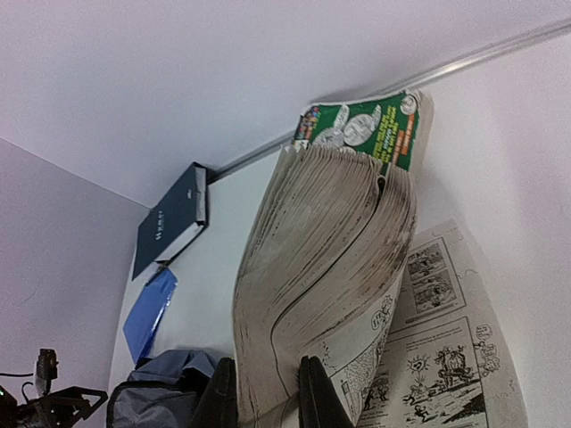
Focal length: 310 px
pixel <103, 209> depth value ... 841 millimeters.
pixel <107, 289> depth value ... 800 millimeters.
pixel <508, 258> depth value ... 205 millimeters.
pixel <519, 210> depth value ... 209 millimeters.
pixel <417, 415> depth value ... 186 millimeters.
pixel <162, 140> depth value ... 599 millimeters.
